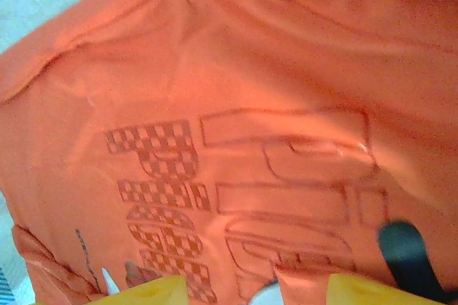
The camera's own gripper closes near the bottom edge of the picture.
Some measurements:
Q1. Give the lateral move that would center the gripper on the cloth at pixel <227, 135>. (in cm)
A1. left: 1.2

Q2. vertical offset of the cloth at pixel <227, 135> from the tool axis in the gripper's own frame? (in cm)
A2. up: 2.6

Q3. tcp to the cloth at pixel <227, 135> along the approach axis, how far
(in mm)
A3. 65

